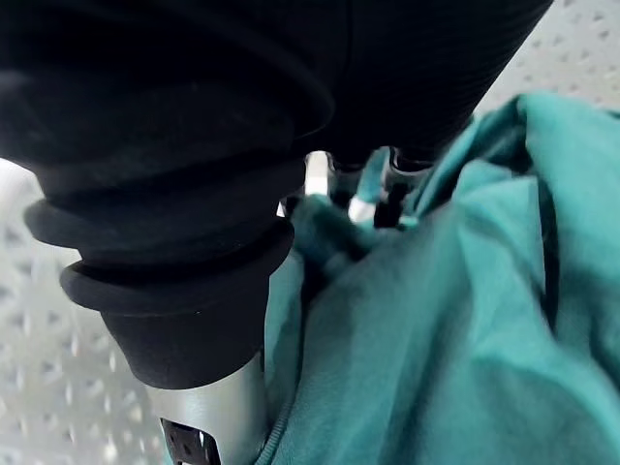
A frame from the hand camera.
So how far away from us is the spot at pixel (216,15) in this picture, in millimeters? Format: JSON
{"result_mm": 43}
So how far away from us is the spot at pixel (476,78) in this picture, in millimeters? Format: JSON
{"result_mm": 72}
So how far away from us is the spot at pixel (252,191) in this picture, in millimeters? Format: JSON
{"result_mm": 60}
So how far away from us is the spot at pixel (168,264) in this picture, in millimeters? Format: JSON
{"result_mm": 60}
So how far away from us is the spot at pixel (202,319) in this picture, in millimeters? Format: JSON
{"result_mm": 64}
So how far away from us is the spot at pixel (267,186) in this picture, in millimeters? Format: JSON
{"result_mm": 63}
